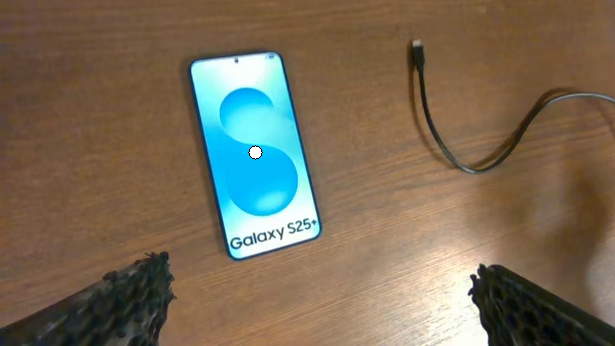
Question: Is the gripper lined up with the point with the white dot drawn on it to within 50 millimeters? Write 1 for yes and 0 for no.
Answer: 0

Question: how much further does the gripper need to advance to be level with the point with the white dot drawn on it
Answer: 172 millimeters

